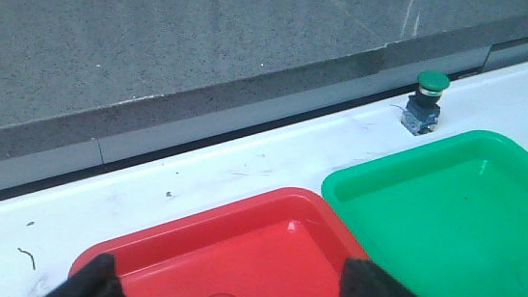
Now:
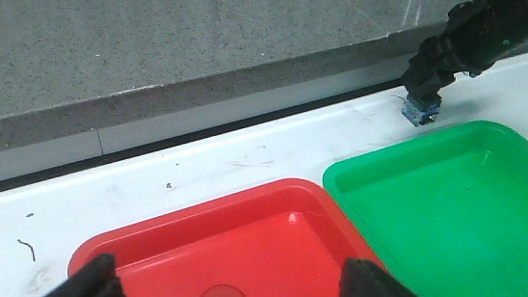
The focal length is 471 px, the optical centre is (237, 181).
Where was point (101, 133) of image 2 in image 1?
[102, 142]
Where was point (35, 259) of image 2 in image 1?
[35, 268]
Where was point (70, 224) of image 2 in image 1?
[71, 232]
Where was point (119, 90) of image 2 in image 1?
[120, 99]
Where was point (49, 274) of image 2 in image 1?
[49, 282]
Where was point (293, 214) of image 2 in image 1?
[292, 223]
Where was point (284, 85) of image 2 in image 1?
[283, 94]
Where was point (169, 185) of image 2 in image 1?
[169, 194]
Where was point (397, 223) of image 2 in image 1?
[396, 231]
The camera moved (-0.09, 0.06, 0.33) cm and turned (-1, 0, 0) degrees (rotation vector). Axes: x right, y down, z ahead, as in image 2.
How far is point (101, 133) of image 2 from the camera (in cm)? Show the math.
In image 1: (102, 142)
Lens distortion: small
Corrected for the turn = (102, 142) rotated by (1, 0, 0) degrees = (102, 134)
Parallax in x = 102 - 101 = 1 px, too small to triangulate
Estimated depth ≈ 53.0 cm
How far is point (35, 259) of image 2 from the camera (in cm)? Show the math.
In image 1: (35, 268)
Lens distortion: small
Corrected for the turn = (35, 268) rotated by (1, 0, 0) degrees = (36, 260)
Parallax in x = 36 - 35 = 1 px, too small to triangulate
Estimated depth ≈ 46.0 cm
